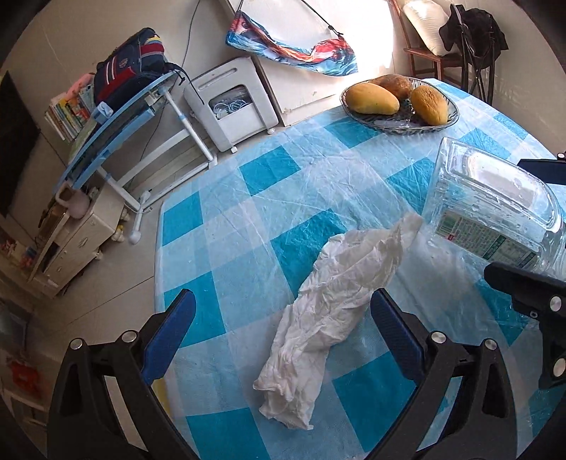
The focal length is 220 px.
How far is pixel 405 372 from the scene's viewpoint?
63 millimetres

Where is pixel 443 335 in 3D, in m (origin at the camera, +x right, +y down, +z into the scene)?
(0.064, 0.042, 0.061)

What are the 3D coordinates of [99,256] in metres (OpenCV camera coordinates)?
(-1.274, 0.185, 1.128)

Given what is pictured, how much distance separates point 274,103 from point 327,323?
3.819 ft

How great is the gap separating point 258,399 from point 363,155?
22.1 cm

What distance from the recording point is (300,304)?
12.6 cm

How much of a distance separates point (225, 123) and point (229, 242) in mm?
1013

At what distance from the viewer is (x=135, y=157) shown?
1.12m

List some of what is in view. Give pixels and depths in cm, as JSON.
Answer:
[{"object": "crumpled white tissue", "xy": [333, 301], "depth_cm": 11.9}, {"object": "bench", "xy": [226, 219], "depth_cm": 20.5}]

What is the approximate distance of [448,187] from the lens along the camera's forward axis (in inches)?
3.49

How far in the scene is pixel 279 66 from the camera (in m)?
0.84

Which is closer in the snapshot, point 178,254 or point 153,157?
point 178,254

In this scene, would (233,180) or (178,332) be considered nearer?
(178,332)

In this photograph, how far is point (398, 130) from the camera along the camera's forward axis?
181 mm

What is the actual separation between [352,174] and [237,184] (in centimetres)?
12.0

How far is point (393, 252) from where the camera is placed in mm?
111

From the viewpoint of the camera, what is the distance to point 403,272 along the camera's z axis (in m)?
0.12

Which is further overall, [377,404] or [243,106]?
[243,106]
